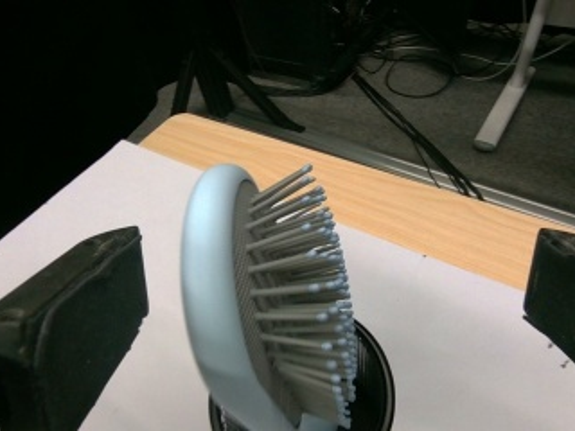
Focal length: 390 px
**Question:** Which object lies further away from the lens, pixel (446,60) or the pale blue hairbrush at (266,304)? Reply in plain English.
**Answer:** Farther: pixel (446,60)

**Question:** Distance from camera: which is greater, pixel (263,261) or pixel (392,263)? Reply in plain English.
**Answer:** Pixel (392,263) sits farther back.

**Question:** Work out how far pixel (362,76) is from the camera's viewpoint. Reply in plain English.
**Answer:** Maybe 65.6 in.

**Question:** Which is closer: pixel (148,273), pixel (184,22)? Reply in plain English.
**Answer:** Pixel (148,273).

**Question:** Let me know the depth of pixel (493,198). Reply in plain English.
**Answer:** That's 45.4 in.

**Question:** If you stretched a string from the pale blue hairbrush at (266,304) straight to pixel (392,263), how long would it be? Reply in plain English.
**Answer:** That's roughly 10.0 in.

